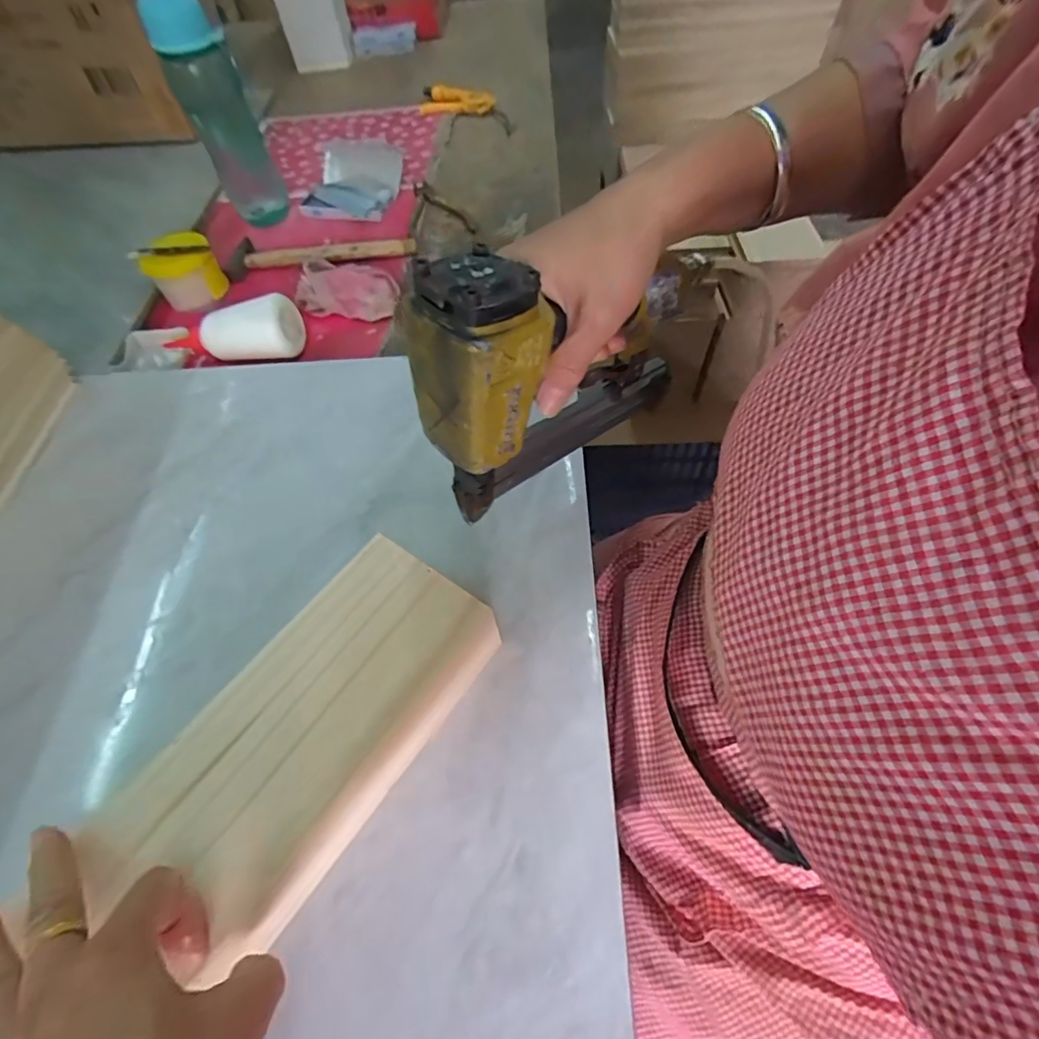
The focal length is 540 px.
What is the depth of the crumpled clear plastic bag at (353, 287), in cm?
63.1
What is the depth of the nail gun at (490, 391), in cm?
32.9
